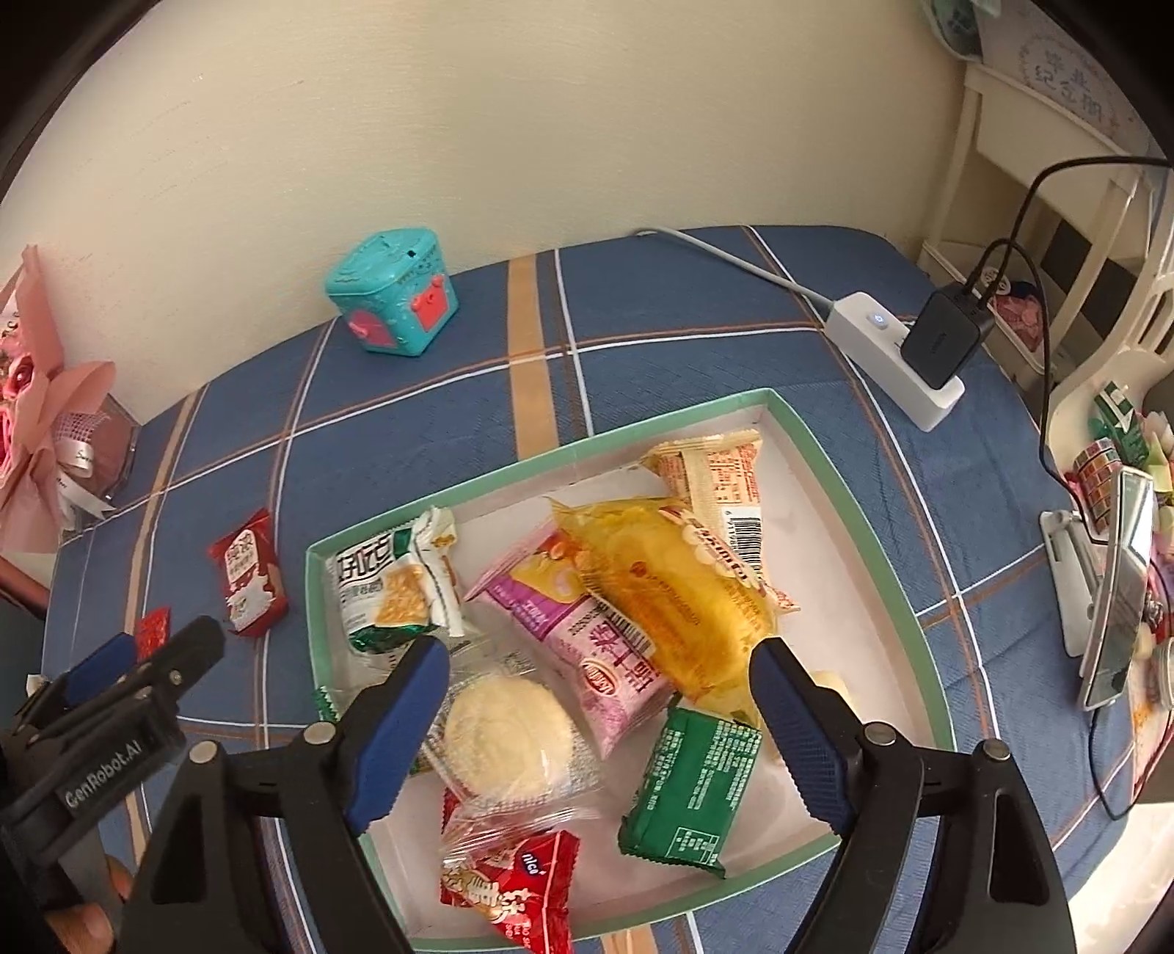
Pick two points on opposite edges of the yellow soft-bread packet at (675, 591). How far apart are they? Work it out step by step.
Real size ≈ 4.7 cm
Edge pixels: (639, 629), (724, 543)
Apparent size = √((724 − 639)² + (629 − 543)²) = 121 px
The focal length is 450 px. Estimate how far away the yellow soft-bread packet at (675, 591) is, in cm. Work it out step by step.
Depth = focal length × real size ÷ apparent size = 450 × 4.7 ÷ 121 = 17.5 cm
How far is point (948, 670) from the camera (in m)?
0.189
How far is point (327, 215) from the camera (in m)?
0.291
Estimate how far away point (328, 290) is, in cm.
27.6
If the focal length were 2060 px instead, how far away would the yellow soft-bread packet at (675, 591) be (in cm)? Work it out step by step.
Depth = focal length × real size ÷ apparent size = 2060 × 4.7 ÷ 121 = 80.0 cm
